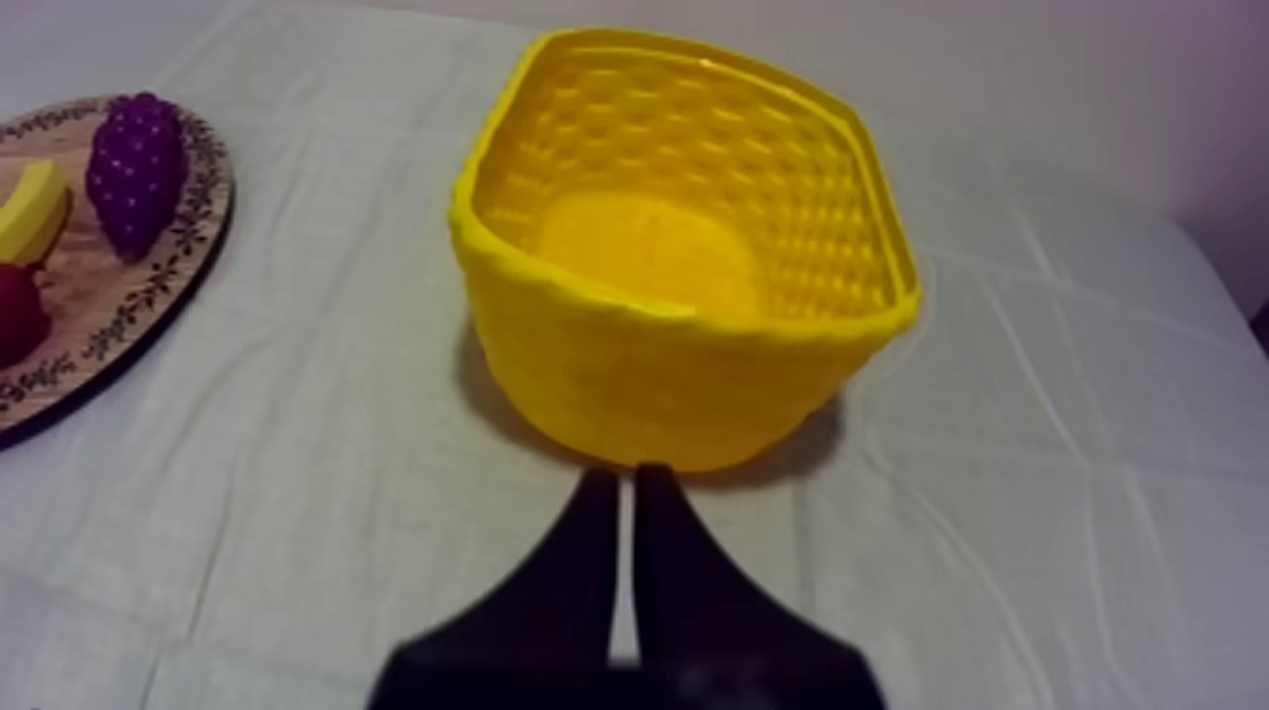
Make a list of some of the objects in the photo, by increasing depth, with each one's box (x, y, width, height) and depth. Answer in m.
- round wooden plate: [0, 96, 234, 353], 0.290 m
- purple grape bunch: [85, 93, 102, 169], 0.307 m
- yellow plastic basket: [451, 30, 469, 440], 0.414 m

